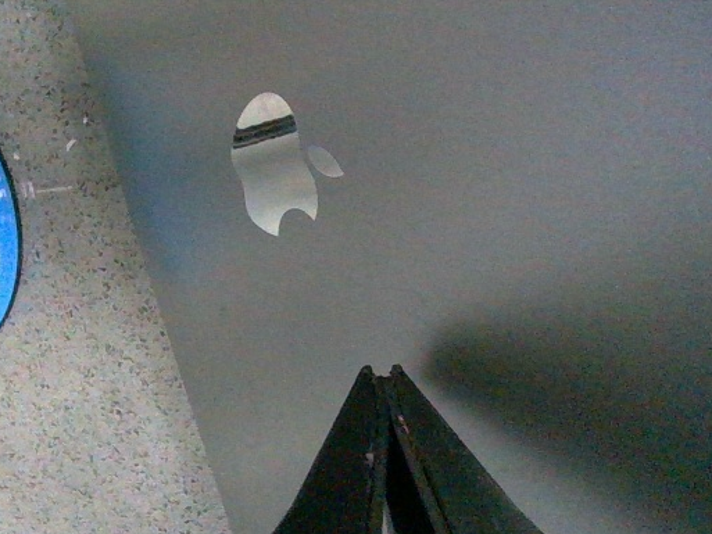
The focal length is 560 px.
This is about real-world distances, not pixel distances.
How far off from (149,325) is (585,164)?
0.612ft

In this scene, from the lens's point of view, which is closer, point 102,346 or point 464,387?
point 464,387

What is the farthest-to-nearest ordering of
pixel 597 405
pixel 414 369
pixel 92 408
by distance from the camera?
1. pixel 92 408
2. pixel 414 369
3. pixel 597 405

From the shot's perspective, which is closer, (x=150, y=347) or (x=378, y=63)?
(x=378, y=63)

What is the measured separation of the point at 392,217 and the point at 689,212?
0.05m

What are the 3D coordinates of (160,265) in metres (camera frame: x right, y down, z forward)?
(-0.075, -0.001, 0.207)

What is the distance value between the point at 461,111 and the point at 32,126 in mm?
203

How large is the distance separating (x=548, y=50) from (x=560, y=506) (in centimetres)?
6.8

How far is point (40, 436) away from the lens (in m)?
0.25

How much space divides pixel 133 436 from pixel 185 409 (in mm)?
32

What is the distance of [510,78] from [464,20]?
1.2 centimetres

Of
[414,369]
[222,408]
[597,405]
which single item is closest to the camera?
[597,405]

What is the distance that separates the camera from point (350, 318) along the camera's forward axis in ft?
0.39

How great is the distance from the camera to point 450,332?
9.7 centimetres

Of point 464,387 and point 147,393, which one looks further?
point 147,393

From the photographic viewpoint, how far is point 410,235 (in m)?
0.10

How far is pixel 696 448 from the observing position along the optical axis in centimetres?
7.3

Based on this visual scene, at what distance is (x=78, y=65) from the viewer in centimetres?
20.7

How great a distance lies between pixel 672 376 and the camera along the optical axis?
74 mm

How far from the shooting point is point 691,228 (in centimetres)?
6.9

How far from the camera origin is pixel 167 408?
22.3cm

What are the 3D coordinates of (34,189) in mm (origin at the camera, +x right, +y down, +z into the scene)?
(-136, -33, 225)

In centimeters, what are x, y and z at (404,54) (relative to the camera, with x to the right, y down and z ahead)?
(0.8, -3.5, 9.2)
